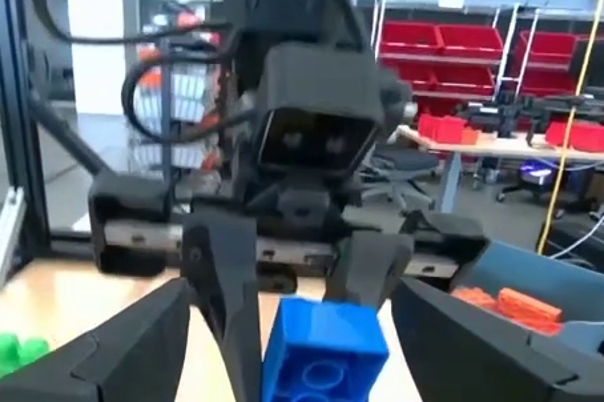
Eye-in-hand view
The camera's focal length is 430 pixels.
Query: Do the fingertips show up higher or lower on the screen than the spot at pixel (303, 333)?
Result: Higher.
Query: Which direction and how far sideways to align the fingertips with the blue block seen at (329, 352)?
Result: Right 0.5in.
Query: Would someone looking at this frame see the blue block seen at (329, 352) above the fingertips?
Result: No.
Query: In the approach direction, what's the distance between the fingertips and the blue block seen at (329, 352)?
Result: 0.3in.
